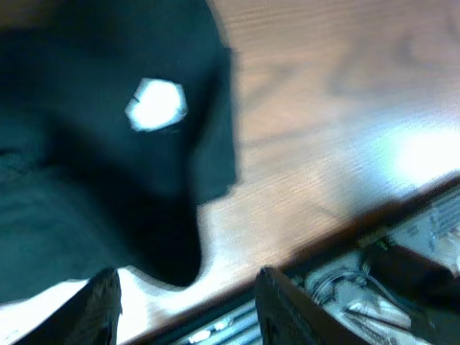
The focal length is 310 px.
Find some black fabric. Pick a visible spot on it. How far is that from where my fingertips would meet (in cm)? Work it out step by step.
Where the fingertips would meet: at (185, 283), depth ≈ 9.5 cm
Black fabric: at (62, 195), depth ≈ 23.2 cm
Ahead = object depth − fingertip depth = 23.2 − 9.5 = 13.7 cm
Right of the fingertips ≈ -9.3 cm
Down from the fingertips ≈ -1.8 cm
Total distance = √(ahead² + right² + down²) = √(13.7² + (-9.3)² + (-1.8)²) = 16.7 cm
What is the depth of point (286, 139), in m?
0.30
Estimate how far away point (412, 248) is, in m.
0.37
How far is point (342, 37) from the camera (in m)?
0.29
